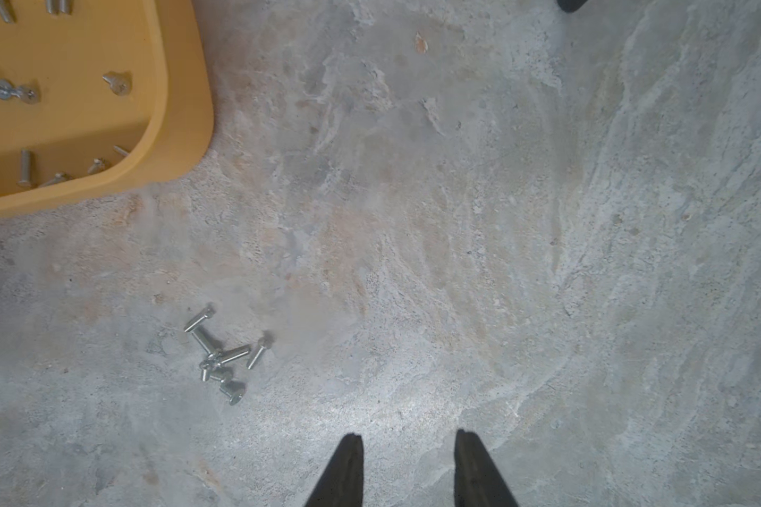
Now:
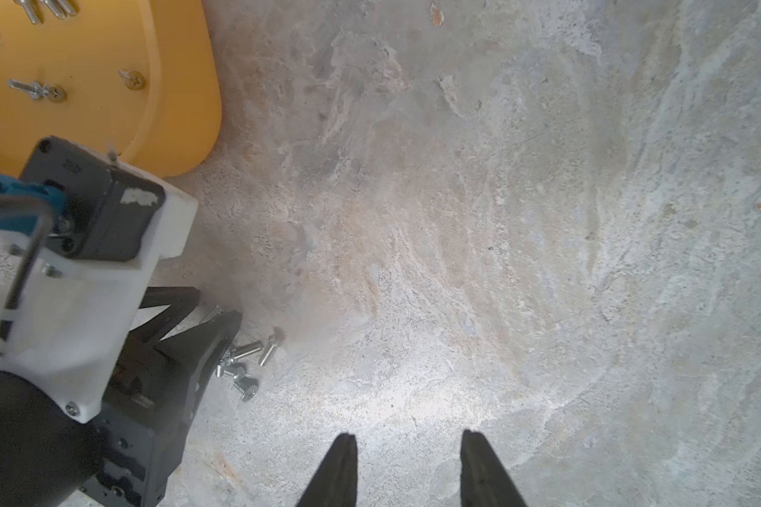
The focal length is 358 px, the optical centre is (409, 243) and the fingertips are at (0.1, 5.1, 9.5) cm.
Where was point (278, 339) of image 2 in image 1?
[267, 342]
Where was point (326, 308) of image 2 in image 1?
[315, 310]
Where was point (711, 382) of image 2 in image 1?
[652, 365]
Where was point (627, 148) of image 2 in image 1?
[583, 166]
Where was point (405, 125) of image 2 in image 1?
[392, 140]
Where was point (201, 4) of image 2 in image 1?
[194, 16]
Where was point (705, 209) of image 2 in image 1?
[645, 219]
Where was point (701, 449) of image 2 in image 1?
[646, 423]
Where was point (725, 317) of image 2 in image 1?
[662, 309]
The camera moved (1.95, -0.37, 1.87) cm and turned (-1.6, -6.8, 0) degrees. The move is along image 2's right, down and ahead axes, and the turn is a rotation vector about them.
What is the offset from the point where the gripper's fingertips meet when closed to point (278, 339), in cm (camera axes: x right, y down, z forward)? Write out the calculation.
In image 1: (267, 342)
Lens distortion: small
With the camera's turn undone = (267, 342) rotated by (1.6, 6.8, 0) degrees = (315, 328)
Disparity in x = 315 − 278 = 37 px
Pixels from centre = 315 − 409 = -94 px
Depth = (focal length × move right − pixels from centre × move ahead) ÷ disparity = (358 × 1.95 − (-94) × 1.87) ÷ 37 = (698.1 − (-175.78)) ÷ 37 = 873.88 ÷ 37 = 23.6 cm
Right of the camera ≈ -8.6 cm
Down from the camera ≈ 5.8 cm
From the fingertips = (right, down, depth) − fingertips = (-8.6, 5.8, 23.6) − (0.1, 5.1, 9.5) = (-8.7, 0.7, 14.1) cm
Between the fingers? no
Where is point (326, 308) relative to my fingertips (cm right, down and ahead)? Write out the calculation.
In image 1: (315, 310)
Lens distortion: small
With the camera's turn undone = (315, 310) rotated by (1.6, 6.8, 0) degrees = (360, 298)
Disparity in x = 360 − 326 = 34 px
Pixels from centre = 360 − 409 = -49 px
Depth = (focal length × move right − pixels from centre × move ahead) ÷ disparity = (358 × 1.95 − (-49) × 1.87) ÷ 34 = (698.1 − (-91.63)) ÷ 34 = 789.73 ÷ 34 = 23.2 cm
Right of the camera ≈ -5.4 cm
Down from the camera ≈ 3.9 cm
From the fingertips = (right, down, depth) − fingertips = (-5.4, 3.9, 23.2) − (0.1, 5.1, 9.5) = (-5.5, -1.2, 13.7) cm
Between the fingers? no
